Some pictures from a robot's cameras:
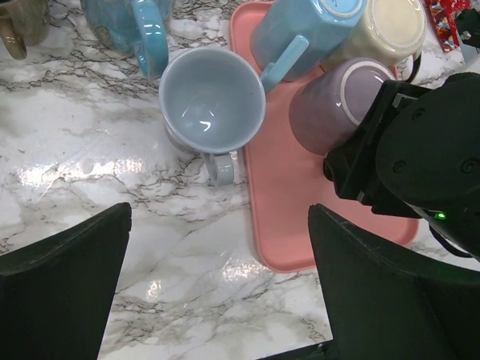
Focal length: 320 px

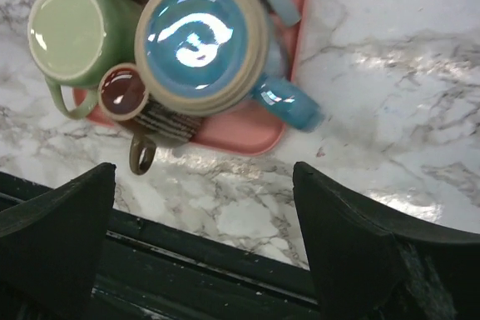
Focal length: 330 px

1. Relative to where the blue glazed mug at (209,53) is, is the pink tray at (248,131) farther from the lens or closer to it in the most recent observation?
farther
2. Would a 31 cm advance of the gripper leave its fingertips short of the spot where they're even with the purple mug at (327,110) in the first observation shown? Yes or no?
no
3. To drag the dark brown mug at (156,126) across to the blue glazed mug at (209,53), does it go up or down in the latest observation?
up
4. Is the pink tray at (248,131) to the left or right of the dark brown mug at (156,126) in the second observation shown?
right
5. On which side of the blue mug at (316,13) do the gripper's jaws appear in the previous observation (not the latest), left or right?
left
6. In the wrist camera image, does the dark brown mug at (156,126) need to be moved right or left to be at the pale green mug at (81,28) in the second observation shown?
left
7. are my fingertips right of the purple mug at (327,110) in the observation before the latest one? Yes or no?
no
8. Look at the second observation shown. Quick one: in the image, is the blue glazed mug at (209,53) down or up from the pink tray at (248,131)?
up
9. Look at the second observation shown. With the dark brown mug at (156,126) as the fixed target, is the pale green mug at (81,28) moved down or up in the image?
down
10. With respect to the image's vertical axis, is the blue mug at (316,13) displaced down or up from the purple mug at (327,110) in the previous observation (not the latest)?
up
